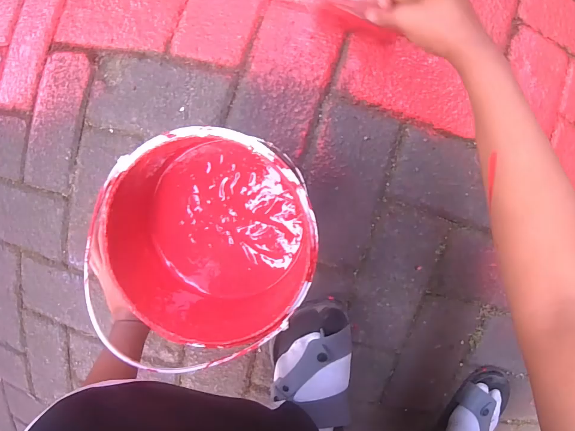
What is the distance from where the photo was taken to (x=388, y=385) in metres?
0.51

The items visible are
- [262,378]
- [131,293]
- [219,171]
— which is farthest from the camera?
[262,378]

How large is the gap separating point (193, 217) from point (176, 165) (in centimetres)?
5.8

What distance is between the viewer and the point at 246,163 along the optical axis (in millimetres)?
366

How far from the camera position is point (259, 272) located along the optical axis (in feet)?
1.27

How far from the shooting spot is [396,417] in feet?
1.71

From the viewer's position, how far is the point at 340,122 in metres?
0.44

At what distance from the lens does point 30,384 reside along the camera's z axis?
55.7 cm

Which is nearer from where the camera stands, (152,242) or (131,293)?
(131,293)

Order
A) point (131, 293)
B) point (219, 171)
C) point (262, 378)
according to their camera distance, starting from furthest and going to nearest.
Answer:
1. point (262, 378)
2. point (219, 171)
3. point (131, 293)

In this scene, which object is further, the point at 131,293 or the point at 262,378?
the point at 262,378

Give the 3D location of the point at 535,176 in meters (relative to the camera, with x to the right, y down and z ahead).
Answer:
(0.186, -0.036, 0.235)

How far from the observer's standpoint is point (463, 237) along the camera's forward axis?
0.46m

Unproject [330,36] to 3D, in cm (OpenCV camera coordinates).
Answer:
(4.6, -22.3, 41.7)

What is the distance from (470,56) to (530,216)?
0.466 ft

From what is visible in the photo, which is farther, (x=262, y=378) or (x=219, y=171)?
(x=262, y=378)

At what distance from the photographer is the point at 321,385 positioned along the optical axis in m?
0.45

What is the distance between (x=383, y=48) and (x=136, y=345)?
487mm

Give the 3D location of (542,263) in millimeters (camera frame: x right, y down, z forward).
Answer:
(192, 31, 230)

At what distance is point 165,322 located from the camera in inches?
11.96

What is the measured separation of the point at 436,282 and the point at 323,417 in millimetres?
247

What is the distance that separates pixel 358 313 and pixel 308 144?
236 millimetres

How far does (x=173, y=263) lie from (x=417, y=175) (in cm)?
31.4
